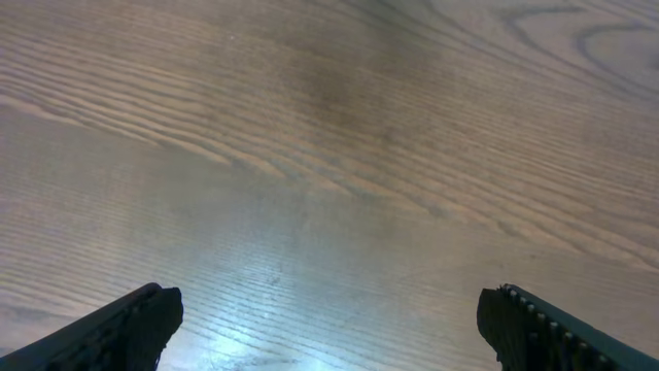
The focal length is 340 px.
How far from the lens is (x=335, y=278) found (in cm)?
35.7

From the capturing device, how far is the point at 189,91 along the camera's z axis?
359 millimetres

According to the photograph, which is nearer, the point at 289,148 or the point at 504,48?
the point at 289,148

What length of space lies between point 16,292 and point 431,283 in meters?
0.43

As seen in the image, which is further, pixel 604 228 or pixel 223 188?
pixel 604 228

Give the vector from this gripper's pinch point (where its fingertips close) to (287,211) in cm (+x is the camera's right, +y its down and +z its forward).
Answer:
(-4.6, -0.6, 26.3)

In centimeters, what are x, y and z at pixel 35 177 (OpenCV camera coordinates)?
(-30.6, -0.9, 34.2)

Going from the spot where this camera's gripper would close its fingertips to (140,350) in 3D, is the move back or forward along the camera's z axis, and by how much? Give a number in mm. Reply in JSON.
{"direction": "back", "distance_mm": 18}

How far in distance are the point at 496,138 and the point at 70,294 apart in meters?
0.49

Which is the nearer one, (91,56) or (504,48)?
(91,56)

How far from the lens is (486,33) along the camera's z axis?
1.271 feet

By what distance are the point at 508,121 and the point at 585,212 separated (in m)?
0.14

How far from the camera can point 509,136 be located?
382 millimetres

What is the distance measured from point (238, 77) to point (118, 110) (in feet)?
0.43

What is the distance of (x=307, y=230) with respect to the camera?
0.36 metres

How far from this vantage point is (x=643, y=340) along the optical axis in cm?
37.7

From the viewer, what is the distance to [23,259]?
13.25 inches

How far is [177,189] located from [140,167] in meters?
0.04

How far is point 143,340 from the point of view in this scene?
3.04 inches

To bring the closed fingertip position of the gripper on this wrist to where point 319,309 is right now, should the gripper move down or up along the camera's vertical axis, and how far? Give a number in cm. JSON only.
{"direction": "down", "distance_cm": 9.7}

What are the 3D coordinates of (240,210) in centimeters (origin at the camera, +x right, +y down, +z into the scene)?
(-9.7, 2.6, 35.5)

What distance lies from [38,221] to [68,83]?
0.479 feet

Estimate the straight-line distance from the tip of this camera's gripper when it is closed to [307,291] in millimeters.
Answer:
272

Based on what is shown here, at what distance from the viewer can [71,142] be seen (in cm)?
34.7

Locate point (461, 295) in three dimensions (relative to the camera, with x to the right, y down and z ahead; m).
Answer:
(0.143, 0.120, 0.366)
